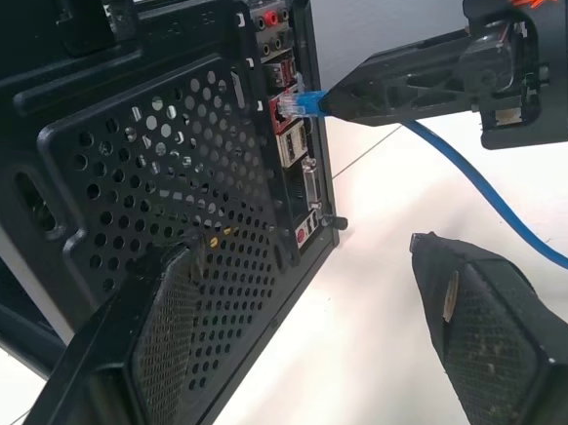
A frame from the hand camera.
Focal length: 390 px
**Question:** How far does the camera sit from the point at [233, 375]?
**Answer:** About 20.8 centimeters

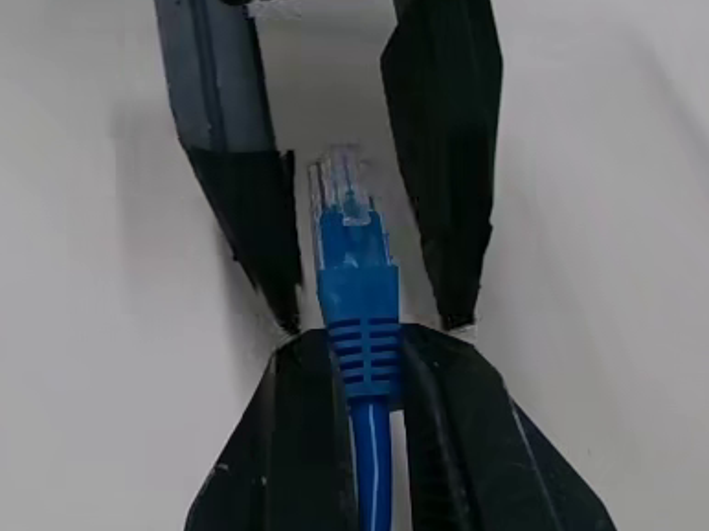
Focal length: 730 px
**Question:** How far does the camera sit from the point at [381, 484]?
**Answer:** About 9.1 centimeters

